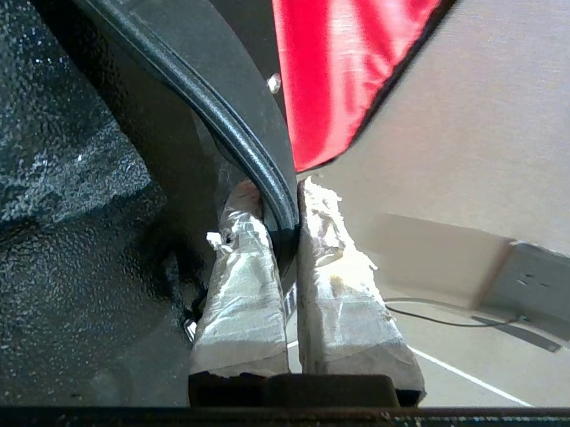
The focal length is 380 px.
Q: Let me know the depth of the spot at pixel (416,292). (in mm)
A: around 530mm
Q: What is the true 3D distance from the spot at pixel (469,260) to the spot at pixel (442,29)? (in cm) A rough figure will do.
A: around 26cm
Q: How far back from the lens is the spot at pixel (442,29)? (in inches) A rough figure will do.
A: around 10in
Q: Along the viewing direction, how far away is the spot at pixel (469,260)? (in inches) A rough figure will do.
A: around 17in
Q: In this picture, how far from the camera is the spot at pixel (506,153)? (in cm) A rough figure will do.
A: around 31cm
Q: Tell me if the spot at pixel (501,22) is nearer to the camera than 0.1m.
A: no
